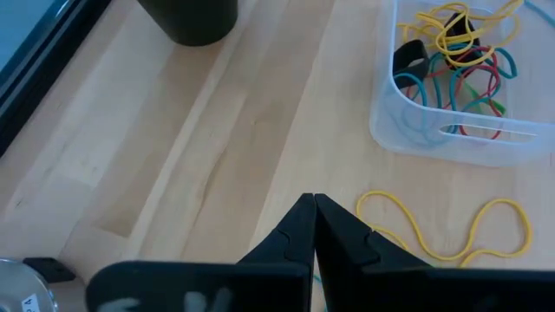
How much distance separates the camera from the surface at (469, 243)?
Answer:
8.3 inches or so.
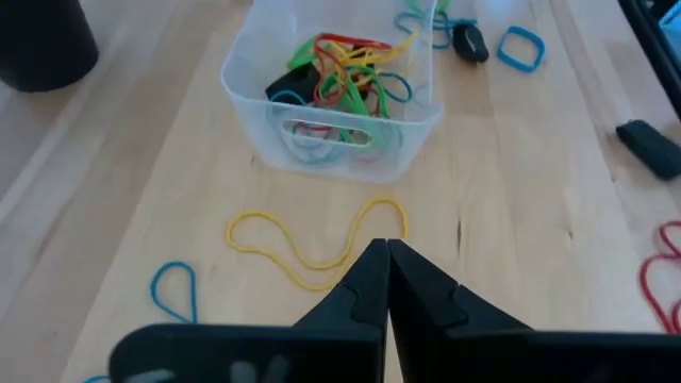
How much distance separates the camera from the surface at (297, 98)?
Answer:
11.3 inches or so.
